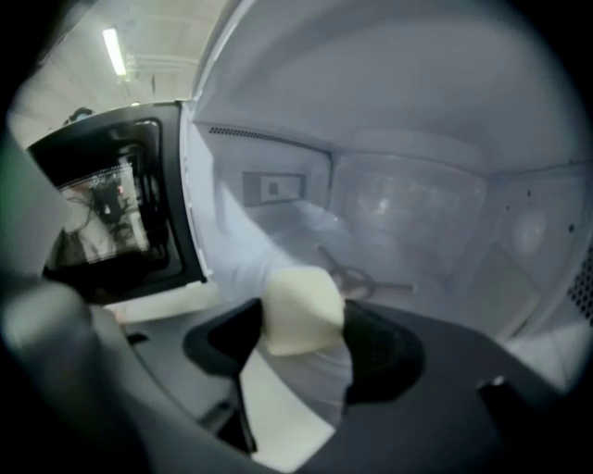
Between point 220,143 and point 197,258, the more distant from the lens is point 197,258.
Between point 345,175 and point 400,220, the more distant from the lens is point 345,175.
Between point 214,161 and point 305,223, the more distant from the lens is point 305,223.
